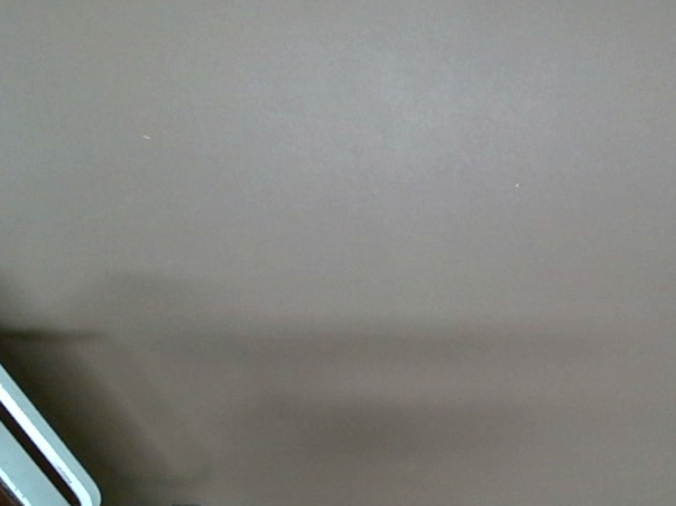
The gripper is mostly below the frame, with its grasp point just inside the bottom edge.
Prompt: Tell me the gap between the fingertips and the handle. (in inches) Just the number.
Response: 15.8

